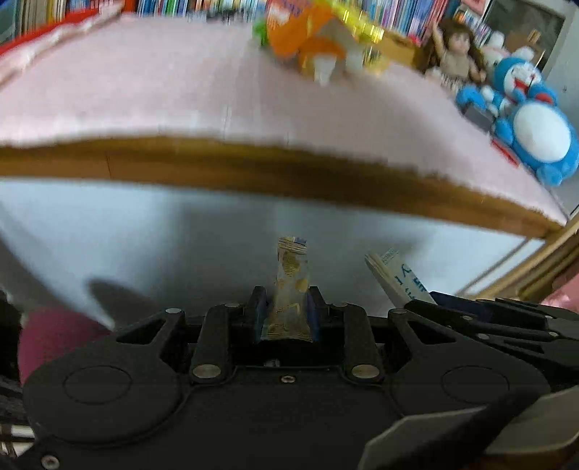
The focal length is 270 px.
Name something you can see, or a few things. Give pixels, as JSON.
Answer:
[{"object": "thin gold-printed snack wrapper", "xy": [291, 286]}]

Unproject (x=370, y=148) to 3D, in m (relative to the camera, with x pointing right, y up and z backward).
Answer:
(0.065, 0.064, -0.200)

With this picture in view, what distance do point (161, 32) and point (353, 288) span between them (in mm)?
541

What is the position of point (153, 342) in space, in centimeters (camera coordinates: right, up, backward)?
(-3.9, -3.3, -6.7)

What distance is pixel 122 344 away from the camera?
63mm

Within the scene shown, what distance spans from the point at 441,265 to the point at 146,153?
489 mm

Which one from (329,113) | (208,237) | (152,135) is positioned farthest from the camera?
(208,237)

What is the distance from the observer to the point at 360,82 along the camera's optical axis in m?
0.315

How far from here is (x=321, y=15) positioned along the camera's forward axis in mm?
235

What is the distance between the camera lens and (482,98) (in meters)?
0.439

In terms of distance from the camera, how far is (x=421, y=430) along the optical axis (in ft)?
0.122

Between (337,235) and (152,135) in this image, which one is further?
(337,235)

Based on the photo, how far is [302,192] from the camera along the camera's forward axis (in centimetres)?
25.3

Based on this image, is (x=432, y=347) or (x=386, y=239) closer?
(x=432, y=347)

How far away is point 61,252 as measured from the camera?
317mm

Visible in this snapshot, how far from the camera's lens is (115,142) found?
16.6 centimetres

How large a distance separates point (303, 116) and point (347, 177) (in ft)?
0.212

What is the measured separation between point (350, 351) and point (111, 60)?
341 millimetres
